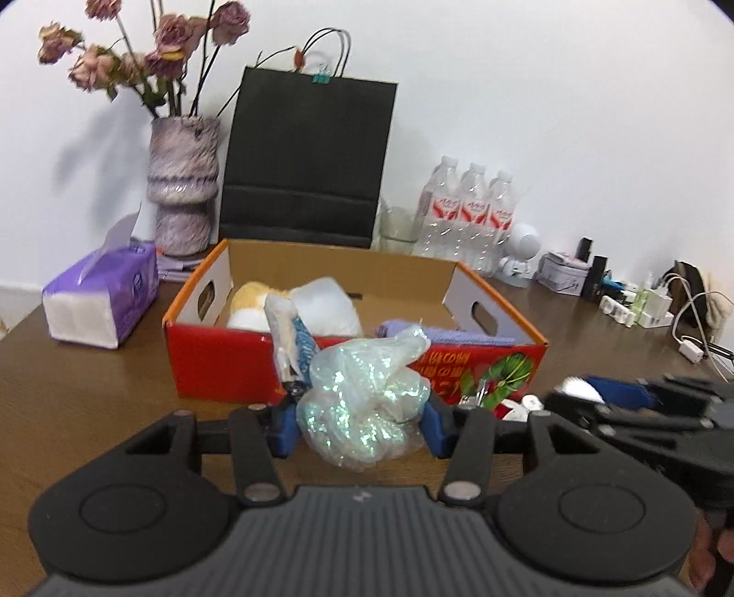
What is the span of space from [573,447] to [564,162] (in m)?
0.804

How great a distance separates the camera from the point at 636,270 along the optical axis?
819mm

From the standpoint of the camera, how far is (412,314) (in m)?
0.465

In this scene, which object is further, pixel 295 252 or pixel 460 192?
pixel 460 192

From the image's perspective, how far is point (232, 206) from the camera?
504mm

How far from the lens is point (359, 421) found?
0.369 ft

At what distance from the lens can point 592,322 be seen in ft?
1.897

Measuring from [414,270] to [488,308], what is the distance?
0.129 m

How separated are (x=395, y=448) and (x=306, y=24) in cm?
69.1

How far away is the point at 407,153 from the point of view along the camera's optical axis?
2.024 feet

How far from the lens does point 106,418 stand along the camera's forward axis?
0.683 feet

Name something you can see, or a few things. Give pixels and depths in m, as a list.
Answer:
- glittery bag [362,404]: 0.114 m
- red box [220,363]: 0.240 m

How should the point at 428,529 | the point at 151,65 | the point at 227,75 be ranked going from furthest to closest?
the point at 227,75
the point at 151,65
the point at 428,529

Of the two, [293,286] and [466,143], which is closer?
[293,286]

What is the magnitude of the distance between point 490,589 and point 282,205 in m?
0.549

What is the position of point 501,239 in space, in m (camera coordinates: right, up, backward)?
(0.288, 0.145, -0.670)

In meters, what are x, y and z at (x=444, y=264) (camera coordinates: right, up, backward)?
(0.117, 0.064, -0.484)

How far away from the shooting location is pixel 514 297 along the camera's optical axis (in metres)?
0.615
